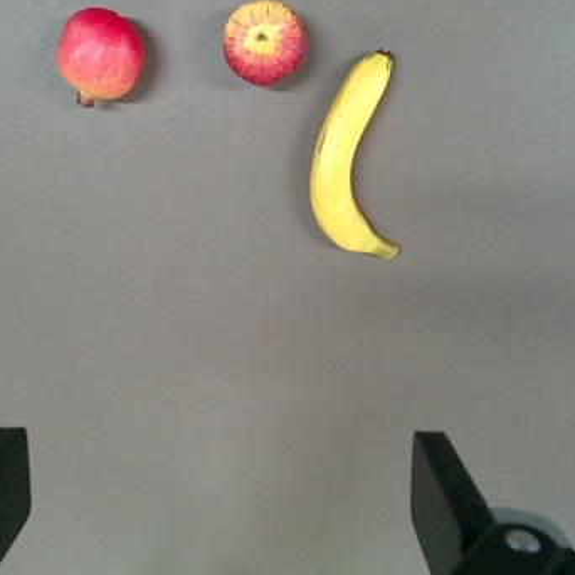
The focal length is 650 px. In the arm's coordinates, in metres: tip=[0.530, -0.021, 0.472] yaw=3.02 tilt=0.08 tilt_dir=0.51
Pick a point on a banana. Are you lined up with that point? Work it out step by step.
Banana: at (340, 216)
Spot straight below the gripper: (284, 214)
Error right in the image ≈ 0.052 m
Error up in the image ≈ 0.002 m
Image right, in the arm's axes = (cos(yaw), sin(yaw)) = (cos(3.02), sin(3.02)) = (-0.993, 0.121)
Image up, in the arm's axes = (-sin(yaw), cos(yaw)) = (-0.121, -0.993)
Move = error right × image right + error up × image up = 0.052 × (-0.993, 0.121) + 0.002 × (-0.121, -0.993) = (-0.052, 0.004) m
Goal = tip + move = (0.530, -0.021) + (-0.052, 0.004) = (0.478, -0.017) m
Length of the move = √((-0.052)² + 0.004²) = 0.052 m
Lined up (within 0.02 m)? 0.052 ≥ 0.02, so no
